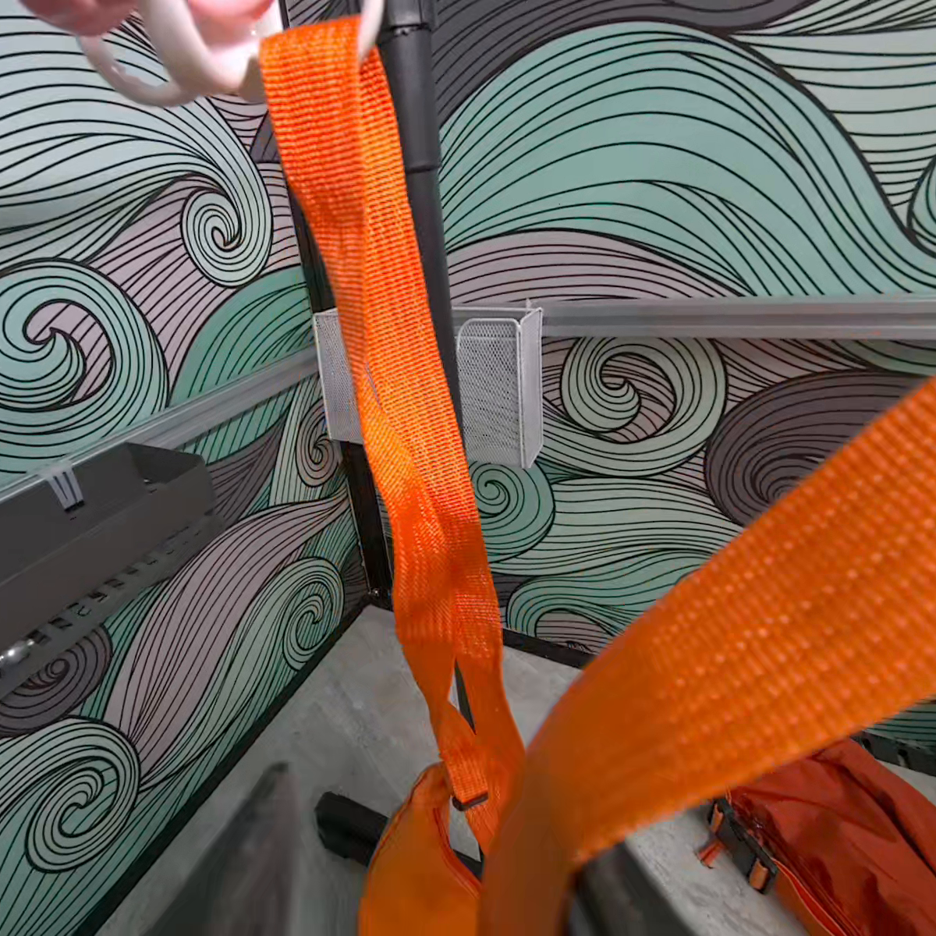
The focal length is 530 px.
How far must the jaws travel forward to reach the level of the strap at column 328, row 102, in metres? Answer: 0.095 metres.
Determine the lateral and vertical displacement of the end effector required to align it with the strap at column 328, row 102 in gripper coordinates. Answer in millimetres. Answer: Left by 22 millimetres and up by 107 millimetres.
